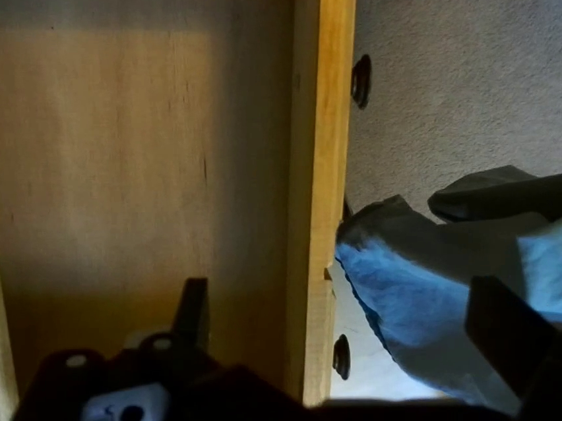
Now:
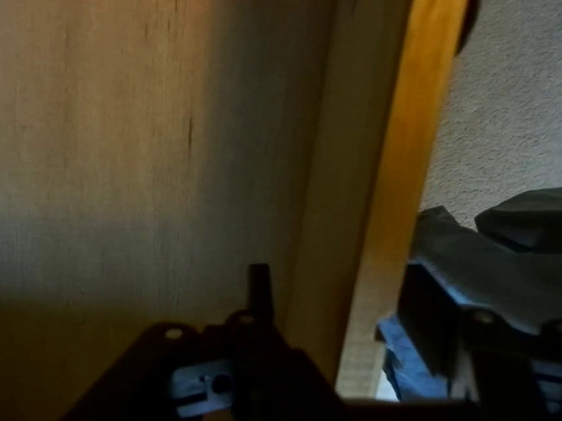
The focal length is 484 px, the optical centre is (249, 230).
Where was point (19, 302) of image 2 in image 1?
[98, 296]
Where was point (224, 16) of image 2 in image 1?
[219, 91]
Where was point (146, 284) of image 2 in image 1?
[184, 274]
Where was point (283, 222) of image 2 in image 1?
[274, 221]
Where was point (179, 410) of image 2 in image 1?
on the gripper
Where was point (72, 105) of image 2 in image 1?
[124, 159]
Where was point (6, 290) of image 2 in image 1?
[88, 289]
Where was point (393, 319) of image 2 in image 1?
[335, 266]
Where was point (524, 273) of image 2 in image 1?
[440, 237]
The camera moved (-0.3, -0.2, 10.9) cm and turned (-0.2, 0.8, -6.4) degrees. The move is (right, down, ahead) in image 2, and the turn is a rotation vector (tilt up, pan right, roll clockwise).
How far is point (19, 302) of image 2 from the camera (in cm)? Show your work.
Same point in image 1: (98, 296)
Lens distortion: small
With the camera's turn undone = (98, 296) rotated by (0.2, -0.8, 6.4) degrees = (84, 277)
Parallax in x = 84 - 19 = 65 px
Pixels from centre = 84 - 249 = -165 px
Depth = (focal length * move right - pixels from centre * move ahead) / parallax = (484 * (-0.3) - (-165) * 10.9) / 65 = (-145.2 - (-1798.5)) / 65 = 1653.3 / 65 = 25.4 cm
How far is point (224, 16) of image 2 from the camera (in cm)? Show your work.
Same point in image 1: (219, 91)
Lens distortion: small
With the camera's turn undone = (219, 91) rotated by (0.2, -0.8, 6.4) degrees = (228, 86)
Parallax in y = 86 - 16 = 70 px
Pixels from centre = 86 - 230 = -144 px
Depth = (focal length * move down - pixels from centre * move ahead) / parallax = (484 * (-0.2) - (-144) * 10.9) / 70 = (-96.8 - (-1569.6)) / 70 = 1472.8 / 70 = 21.0 cm
